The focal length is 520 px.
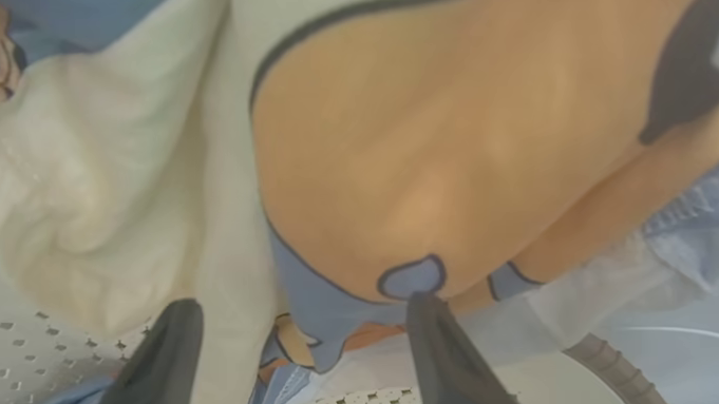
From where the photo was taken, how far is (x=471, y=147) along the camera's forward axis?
0.287 ft

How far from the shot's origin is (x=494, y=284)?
5.31 inches

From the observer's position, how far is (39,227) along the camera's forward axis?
112mm

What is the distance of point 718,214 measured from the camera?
10.8 centimetres

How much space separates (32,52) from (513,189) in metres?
0.089

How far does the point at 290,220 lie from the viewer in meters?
0.095

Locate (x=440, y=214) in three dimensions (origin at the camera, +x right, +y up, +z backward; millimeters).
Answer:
(14, -2, -92)

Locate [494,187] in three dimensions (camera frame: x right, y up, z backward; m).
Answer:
(0.023, 0.002, -0.090)

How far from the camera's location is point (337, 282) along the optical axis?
10.3 cm

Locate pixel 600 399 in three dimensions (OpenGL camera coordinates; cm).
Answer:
(9.2, -7.6, -20.3)

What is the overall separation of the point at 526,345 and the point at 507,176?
0.274 ft

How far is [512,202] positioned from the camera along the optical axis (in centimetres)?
9.3

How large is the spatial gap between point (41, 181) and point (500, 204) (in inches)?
3.66

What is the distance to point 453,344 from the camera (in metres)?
0.086

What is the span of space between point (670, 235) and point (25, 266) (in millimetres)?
148

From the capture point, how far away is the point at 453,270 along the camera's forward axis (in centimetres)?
10.2
